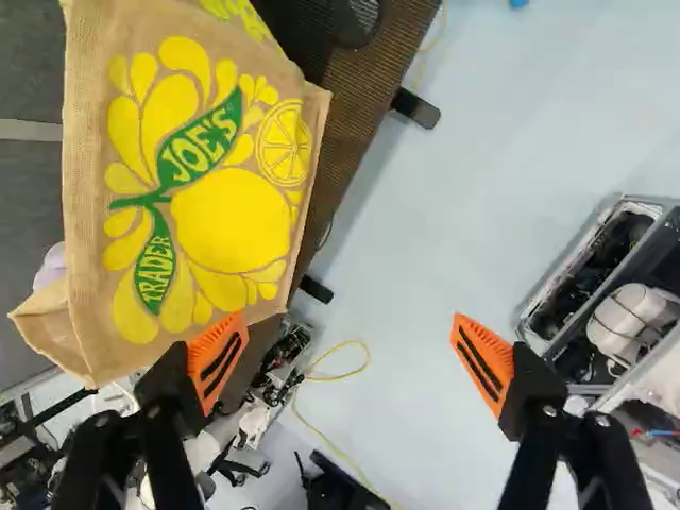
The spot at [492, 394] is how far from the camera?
0.129 m
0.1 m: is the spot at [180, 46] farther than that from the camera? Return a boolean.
true
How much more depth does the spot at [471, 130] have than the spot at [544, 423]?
0.797 m
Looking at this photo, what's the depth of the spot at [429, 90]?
0.901 m
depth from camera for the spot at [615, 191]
0.809 m
